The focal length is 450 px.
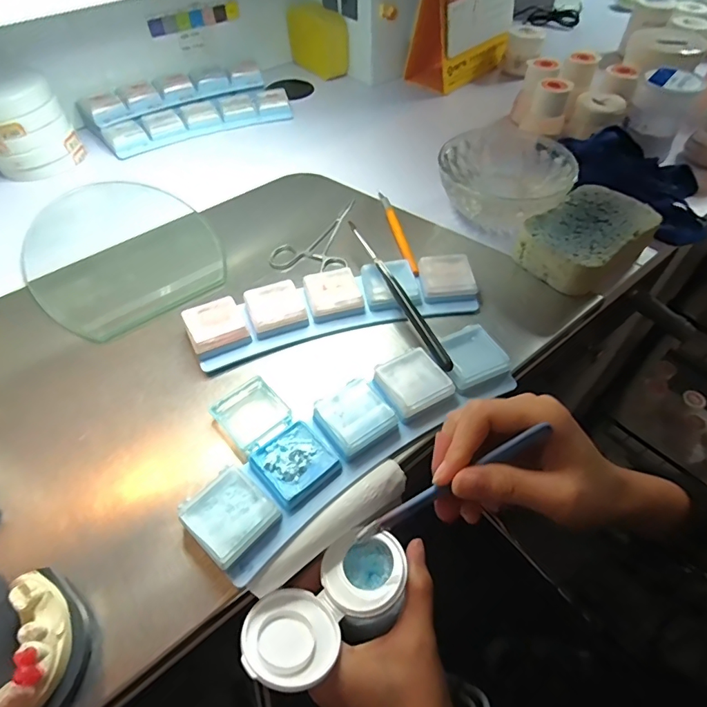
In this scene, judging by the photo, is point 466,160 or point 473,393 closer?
point 473,393

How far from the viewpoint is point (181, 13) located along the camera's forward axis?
1.861 feet

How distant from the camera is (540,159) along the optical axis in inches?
17.22

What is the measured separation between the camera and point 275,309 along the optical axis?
34.0 cm

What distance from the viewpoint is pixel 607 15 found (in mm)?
783

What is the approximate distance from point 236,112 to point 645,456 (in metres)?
0.820

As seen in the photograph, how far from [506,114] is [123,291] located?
1.629 ft

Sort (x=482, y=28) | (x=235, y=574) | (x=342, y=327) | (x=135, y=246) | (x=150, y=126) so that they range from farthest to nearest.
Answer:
(x=482, y=28)
(x=150, y=126)
(x=135, y=246)
(x=342, y=327)
(x=235, y=574)

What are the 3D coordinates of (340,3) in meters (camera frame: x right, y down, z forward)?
(-0.017, -0.466, 0.597)

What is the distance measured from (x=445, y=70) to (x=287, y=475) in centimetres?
58.6

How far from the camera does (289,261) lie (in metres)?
0.401

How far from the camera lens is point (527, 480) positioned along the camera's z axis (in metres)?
0.221

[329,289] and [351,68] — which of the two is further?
[351,68]

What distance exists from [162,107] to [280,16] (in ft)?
0.801

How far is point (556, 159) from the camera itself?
426mm

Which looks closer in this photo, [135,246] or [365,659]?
[365,659]

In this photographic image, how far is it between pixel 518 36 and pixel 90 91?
1.839 ft

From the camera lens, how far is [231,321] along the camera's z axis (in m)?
0.332

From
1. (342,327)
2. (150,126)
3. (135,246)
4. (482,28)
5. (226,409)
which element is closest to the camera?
(226,409)

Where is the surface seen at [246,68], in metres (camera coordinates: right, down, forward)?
(-0.141, -0.374, 0.590)

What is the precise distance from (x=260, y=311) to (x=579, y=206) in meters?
0.295

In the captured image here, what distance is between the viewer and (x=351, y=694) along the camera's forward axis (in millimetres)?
230

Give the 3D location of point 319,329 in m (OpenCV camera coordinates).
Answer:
(-0.027, -0.019, 0.349)
